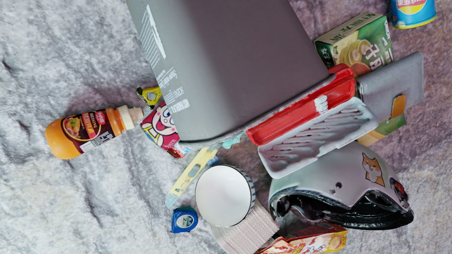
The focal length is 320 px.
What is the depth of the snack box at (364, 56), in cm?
62.3
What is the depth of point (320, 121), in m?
0.49
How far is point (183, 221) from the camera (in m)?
0.65
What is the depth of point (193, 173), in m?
0.61
